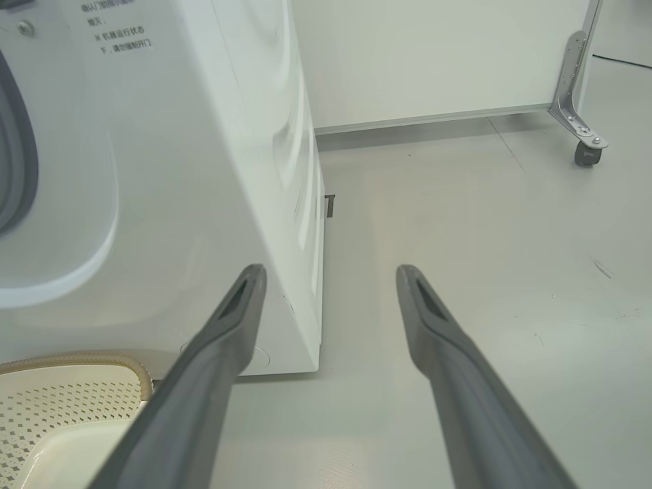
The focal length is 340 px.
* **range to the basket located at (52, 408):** 15.9in
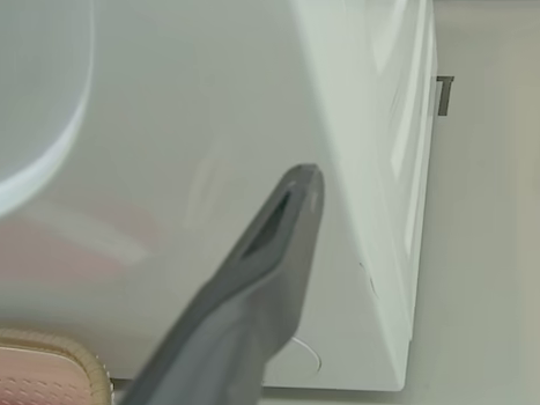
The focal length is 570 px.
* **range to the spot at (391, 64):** 14.1in
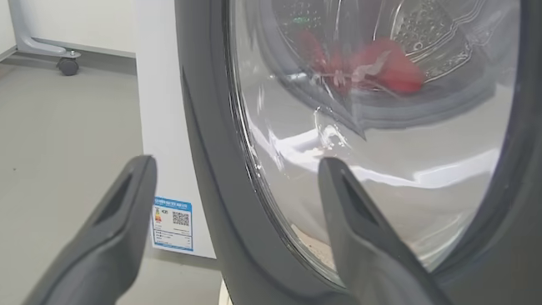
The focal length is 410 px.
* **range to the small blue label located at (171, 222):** 23.4in
